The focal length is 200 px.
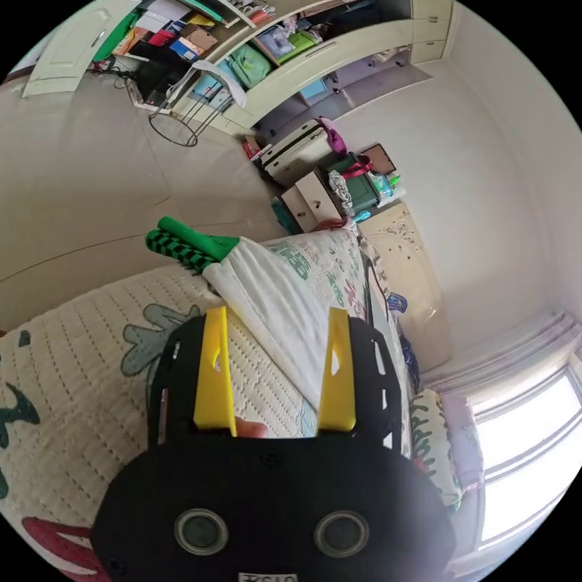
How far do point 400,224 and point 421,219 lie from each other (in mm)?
287

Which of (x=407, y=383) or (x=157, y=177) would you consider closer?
(x=157, y=177)

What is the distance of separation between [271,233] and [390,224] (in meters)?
1.471

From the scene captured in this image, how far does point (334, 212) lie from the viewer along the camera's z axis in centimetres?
173.5

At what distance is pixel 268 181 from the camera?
214.7 cm

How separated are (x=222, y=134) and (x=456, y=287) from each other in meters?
3.450

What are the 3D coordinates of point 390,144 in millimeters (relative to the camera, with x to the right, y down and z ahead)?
(1222, -1771, 1845)

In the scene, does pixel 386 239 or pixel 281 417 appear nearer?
pixel 281 417

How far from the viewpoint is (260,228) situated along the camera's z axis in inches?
62.20

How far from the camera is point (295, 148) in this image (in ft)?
5.964

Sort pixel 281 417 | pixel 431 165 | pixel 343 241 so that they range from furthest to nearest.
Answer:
pixel 431 165, pixel 343 241, pixel 281 417

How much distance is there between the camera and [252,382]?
0.708 ft

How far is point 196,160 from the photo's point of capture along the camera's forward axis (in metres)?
1.208

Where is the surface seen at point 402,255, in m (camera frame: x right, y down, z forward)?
(1.378, -0.455, 2.222)

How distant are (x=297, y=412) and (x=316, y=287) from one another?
34.8 centimetres

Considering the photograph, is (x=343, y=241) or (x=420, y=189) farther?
(x=420, y=189)

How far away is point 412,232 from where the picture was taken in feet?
6.999

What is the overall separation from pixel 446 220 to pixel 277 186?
85.30 inches

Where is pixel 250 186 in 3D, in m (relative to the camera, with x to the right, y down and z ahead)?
(-0.376, -1.021, 1.746)

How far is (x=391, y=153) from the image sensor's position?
188.8 cm

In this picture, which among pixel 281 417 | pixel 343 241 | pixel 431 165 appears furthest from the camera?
pixel 431 165

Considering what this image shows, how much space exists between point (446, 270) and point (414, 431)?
6.499 ft

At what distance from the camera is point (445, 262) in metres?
2.111
